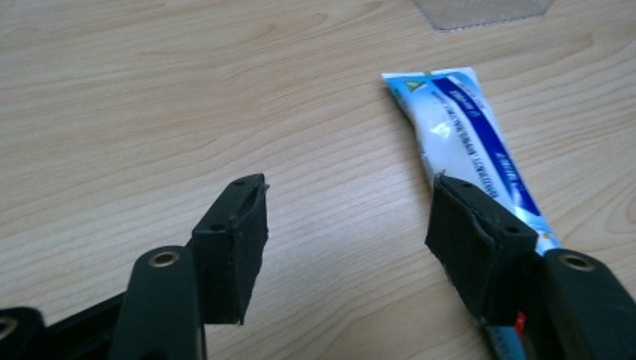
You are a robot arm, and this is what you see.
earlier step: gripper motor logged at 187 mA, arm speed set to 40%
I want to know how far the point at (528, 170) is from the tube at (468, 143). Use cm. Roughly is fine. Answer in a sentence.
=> The vector from the point at (528, 170) to the tube at (468, 143) has a length of 6 centimetres.
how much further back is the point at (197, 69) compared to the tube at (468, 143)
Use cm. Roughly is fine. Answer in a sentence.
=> Relative to the tube at (468, 143), the point at (197, 69) is further back by 7 centimetres.
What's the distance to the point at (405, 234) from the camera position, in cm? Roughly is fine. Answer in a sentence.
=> Judging by eye, the point at (405, 234) is 16 centimetres from the camera.
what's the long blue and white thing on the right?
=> looks like a tube or packet, maybe toothpaste
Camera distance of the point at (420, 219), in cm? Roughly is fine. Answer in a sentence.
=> The point at (420, 219) lies at roughly 17 centimetres from the camera.
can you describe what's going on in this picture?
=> two black gripper fingers are open over a light wood-grain surface. a printed, shiny item lies on the right, partly hidden behind the right finger. the edge of something clear or greyish shows at the top.
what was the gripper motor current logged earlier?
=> 187 mA
